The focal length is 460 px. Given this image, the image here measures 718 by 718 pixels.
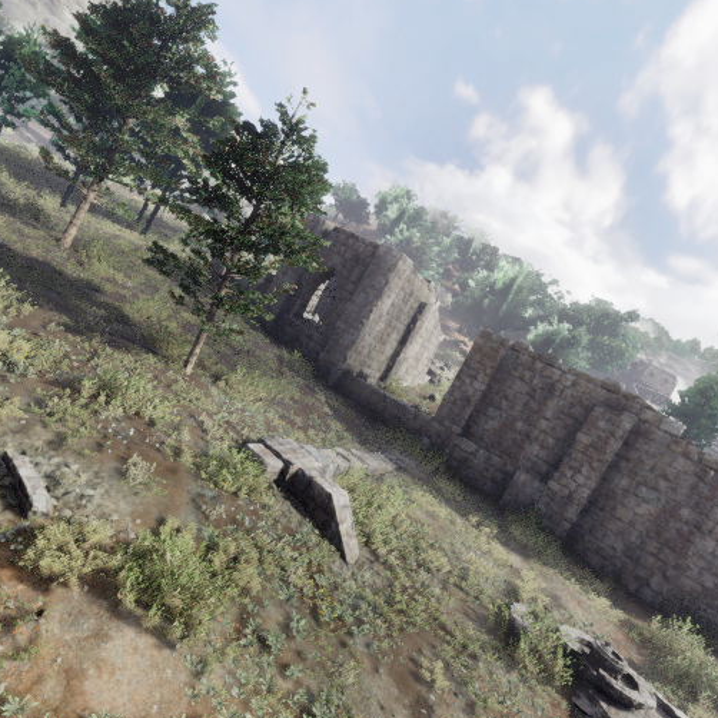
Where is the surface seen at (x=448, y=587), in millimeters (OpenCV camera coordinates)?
(2087, 5402, 10635)

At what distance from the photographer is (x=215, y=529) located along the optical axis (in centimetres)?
776

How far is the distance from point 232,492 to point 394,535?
4384 millimetres

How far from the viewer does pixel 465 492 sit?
671 inches

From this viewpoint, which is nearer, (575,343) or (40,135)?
(575,343)

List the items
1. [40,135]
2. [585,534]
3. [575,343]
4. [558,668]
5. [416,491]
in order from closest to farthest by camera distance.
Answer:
[558,668] < [416,491] < [585,534] < [575,343] < [40,135]

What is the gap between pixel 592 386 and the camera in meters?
17.0

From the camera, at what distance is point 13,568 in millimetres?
5184

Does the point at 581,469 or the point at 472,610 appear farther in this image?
the point at 581,469

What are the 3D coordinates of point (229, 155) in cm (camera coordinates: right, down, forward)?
(-342, -530, 1212)

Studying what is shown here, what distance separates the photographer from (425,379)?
31.9 m

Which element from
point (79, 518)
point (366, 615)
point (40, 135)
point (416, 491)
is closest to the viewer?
point (79, 518)

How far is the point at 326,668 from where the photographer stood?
677 centimetres

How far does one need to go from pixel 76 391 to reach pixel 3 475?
9.62ft

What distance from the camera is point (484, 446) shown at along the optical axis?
1845 centimetres

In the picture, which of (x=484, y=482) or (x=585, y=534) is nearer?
(x=585, y=534)

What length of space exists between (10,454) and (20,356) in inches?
138

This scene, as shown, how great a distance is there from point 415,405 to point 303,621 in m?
18.8

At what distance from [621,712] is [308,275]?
19.7m

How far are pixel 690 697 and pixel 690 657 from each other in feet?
6.50

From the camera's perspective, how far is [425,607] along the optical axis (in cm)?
954

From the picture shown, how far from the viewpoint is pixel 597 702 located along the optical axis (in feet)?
29.0

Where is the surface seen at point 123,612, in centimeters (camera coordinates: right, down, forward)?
(-298, 321, 548)
